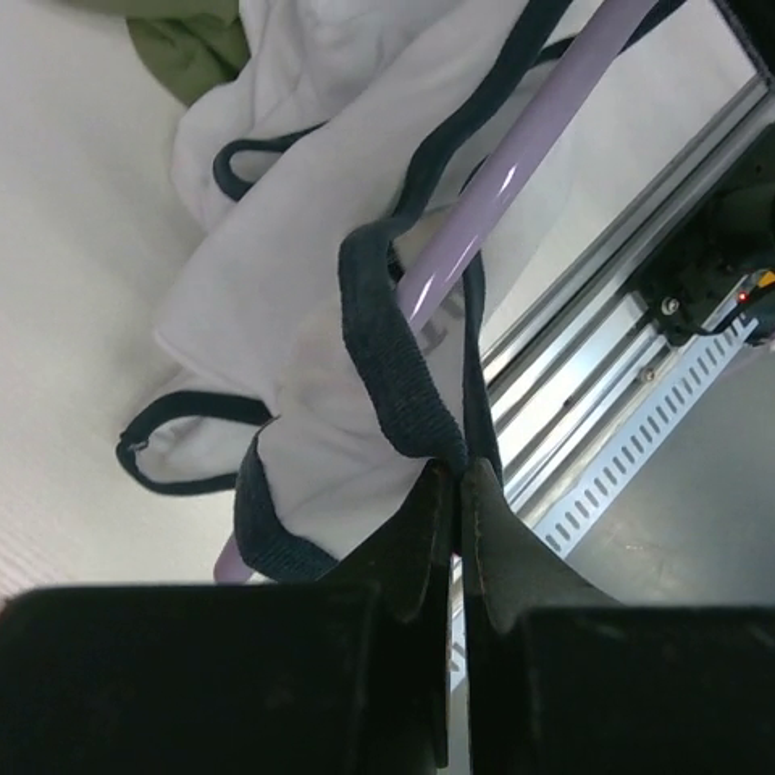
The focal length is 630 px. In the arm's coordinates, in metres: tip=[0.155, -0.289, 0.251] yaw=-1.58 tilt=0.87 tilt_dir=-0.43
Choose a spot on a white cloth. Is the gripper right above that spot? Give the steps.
White cloth: at (293, 307)
Spot straight below the gripper: (281, 386)
Gap right in the image ≈ -0.008 m
Gap up in the image ≈ 0.043 m
Image right, in the arm's axes = (cos(yaw), sin(yaw)) = (cos(-1.58), sin(-1.58)) = (-0.009, -1.000)
Image up, in the arm's axes = (-sin(yaw), cos(yaw)) = (1.000, -0.009)
Move = gap right · image right + gap up · image up = -0.008 · (-0.009, -1.000) + 0.043 · (1.000, -0.009) = (0.043, 0.008) m
Goal = tip + move = (0.155, -0.289) + (0.043, 0.008) = (0.198, -0.281) m
Length of the move = √(0.043² + 0.008²) = 0.044 m
Lined up (within 0.02 m)? 0.044 ≥ 0.02, so no
